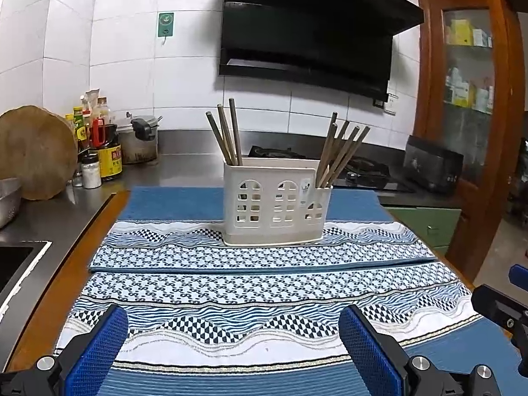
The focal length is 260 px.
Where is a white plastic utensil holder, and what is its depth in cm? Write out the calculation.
Position in the image: (274, 204)
Endpoints: (277, 245), (278, 158)
Size in pixels = √((278 - 277)² + (245 - 158)²) = 87 px
Actual size ≈ 15.7 cm
Distance = focal length × actual size / size in pixels = 260 × 15.7 / 87 = 46.9 cm
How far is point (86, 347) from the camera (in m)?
0.074
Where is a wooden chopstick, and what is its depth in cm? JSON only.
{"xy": [238, 152], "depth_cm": 38.3}
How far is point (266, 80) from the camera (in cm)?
109.5
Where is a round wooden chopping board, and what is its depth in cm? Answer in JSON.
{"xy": [29, 144], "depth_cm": 57.9}
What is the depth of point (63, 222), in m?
0.553
